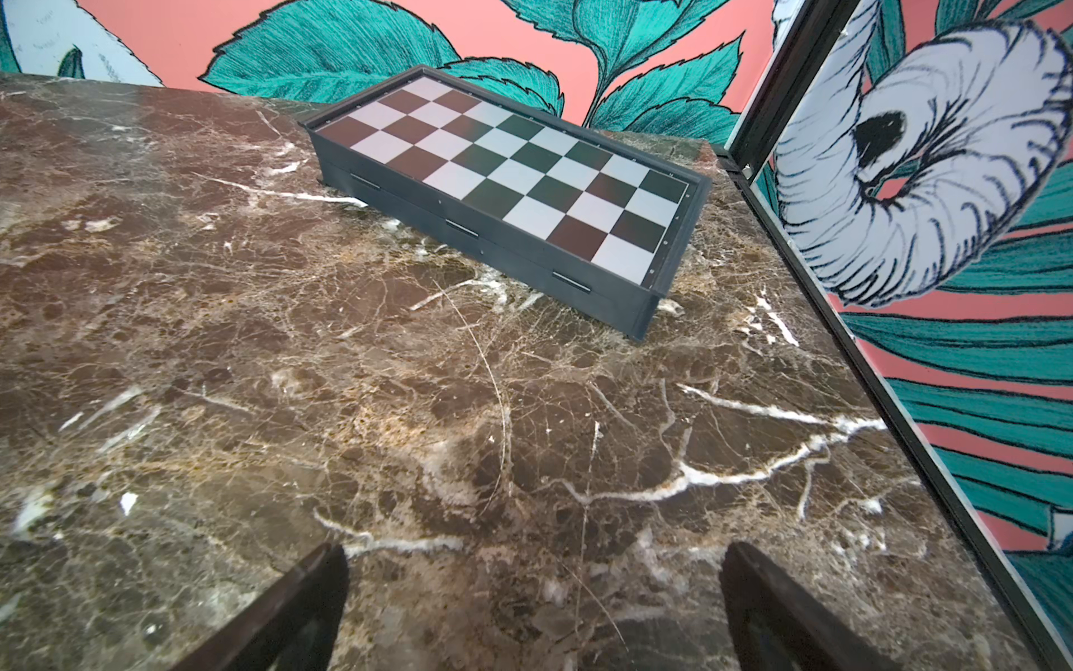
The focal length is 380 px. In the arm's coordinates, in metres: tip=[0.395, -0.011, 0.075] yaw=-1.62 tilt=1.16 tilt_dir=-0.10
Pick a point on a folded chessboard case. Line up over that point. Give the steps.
Folded chessboard case: pixel (504, 174)
Where the gripper would land: (514, 600)
Gap right in the picture ≈ -0.016 m
Gap up in the picture ≈ 0.208 m
Picture right, in the arm's axes = (cos(yaw), sin(yaw)) = (cos(-1.62), sin(-1.62)) = (-0.049, -0.999)
Picture up, in the arm's axes = (-sin(yaw), cos(yaw)) = (0.999, -0.049)
Move = gap right * picture right + gap up * picture up = -0.016 * (-0.049, -0.999) + 0.208 * (0.999, -0.049) = (0.209, 0.006) m
New position = tip + move = (0.395, -0.011) + (0.209, 0.006) = (0.604, -0.005) m
Distance to move = sqrt(0.209^2 + 0.006^2) = 0.209 m
Already lined up (within 0.02 m)? 0.209 >= 0.02, so no
